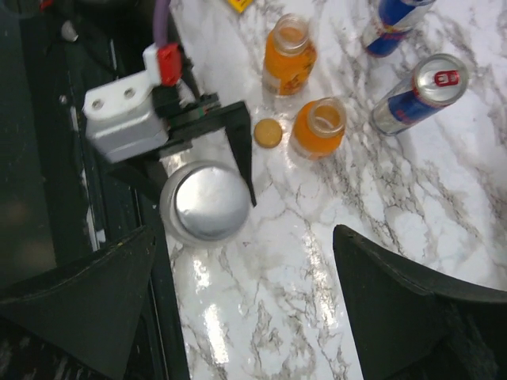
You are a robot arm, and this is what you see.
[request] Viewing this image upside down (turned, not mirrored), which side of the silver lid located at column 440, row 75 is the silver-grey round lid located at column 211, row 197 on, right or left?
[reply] right
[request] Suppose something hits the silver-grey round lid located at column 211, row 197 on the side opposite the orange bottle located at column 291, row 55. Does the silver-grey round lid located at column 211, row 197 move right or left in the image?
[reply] right
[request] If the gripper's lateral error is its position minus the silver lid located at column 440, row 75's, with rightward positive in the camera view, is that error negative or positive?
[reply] negative
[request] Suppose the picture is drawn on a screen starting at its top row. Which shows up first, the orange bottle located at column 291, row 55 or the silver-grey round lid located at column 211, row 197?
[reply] the orange bottle
